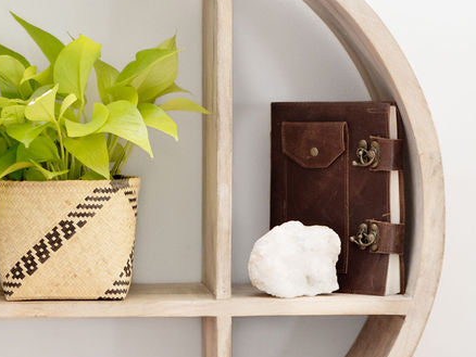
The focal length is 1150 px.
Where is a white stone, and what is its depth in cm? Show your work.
Position in the image: (296, 260)
Edge pixels: (250, 267), (341, 251)
Apparent span = √((341 - 250)² + (267 - 251)²) = 92 px
True span ≈ 9.0 cm
Distance from the camera = focal length · true span / apparent span = 1150 · 9.0 / 92 = 112.5 cm
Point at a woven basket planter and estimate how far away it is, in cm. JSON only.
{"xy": [65, 238], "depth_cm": 106.8}
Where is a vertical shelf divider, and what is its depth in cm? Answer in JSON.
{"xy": [217, 206], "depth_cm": 109.3}
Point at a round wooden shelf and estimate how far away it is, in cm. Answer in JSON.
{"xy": [142, 301], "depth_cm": 109.4}
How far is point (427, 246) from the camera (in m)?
1.106
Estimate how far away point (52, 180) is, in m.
1.072
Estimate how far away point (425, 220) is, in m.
1.106
